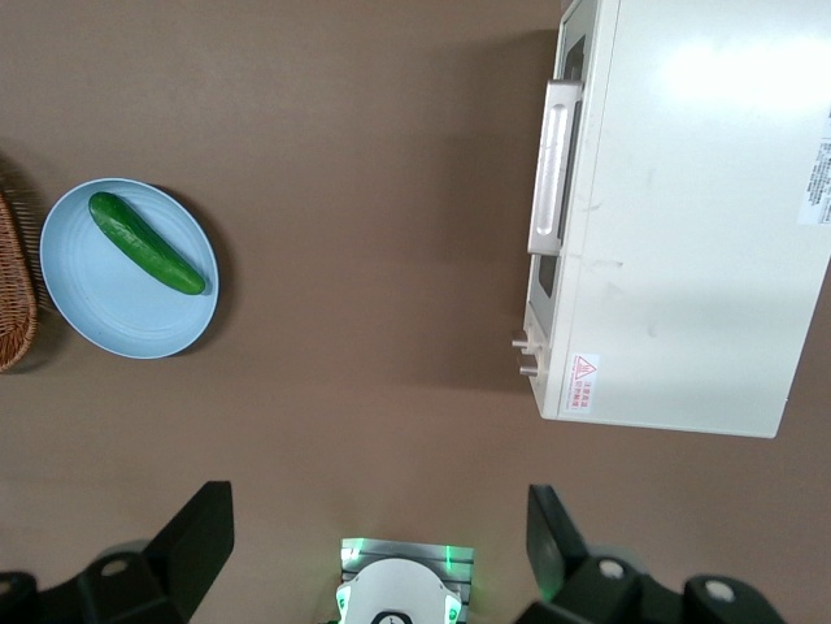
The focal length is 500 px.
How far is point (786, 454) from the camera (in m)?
0.66
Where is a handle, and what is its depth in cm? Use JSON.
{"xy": [555, 170], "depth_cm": 39.4}
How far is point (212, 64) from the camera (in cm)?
56.1
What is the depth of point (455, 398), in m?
0.67
